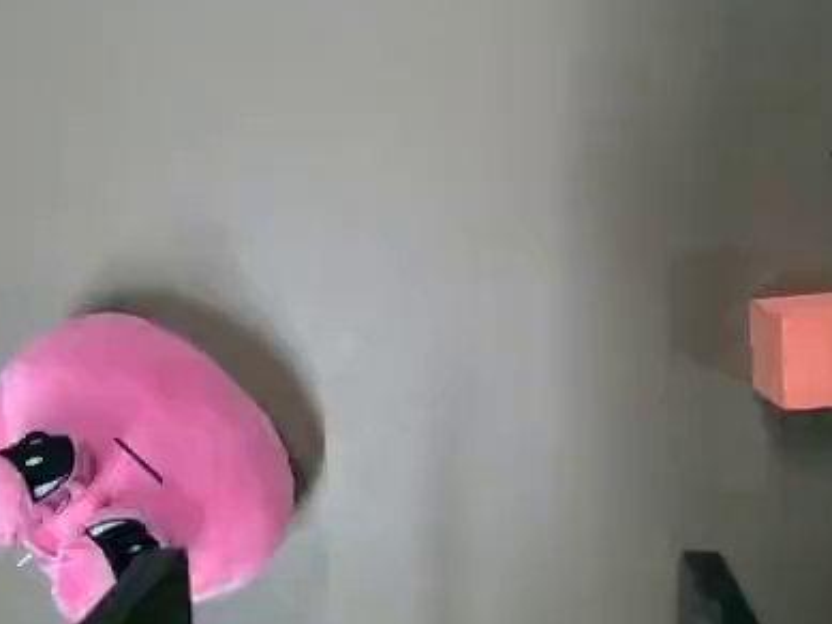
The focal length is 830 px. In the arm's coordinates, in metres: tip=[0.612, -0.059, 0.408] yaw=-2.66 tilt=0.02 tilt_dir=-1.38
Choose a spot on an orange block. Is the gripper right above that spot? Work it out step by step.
Orange block: at (813, 342)
Spot straight below the gripper: (477, 306)
Gap right in the picture ≈ 0.206 m
Gap up in the picture ≈ -0.016 m
Picture right, in the arm's axes = (cos(yaw), sin(yaw)) = (cos(-2.66), sin(-2.66)) = (-0.886, -0.463)
Picture up, in the arm's axes = (-sin(yaw), cos(yaw)) = (0.463, -0.886)
Move = gap right × picture right + gap up × picture up = 0.206 × (-0.886, -0.463) + (-0.016) × (0.463, -0.886) = (-0.190, -0.081) m
Target = tip + move = (0.612, -0.059) + (-0.190, -0.081) = (0.422, -0.140) m
Distance to move = √((-0.190)² + (-0.081)²) = 0.207 m
Lined up (within 0.02 m)? 0.207 ≥ 0.02, so no
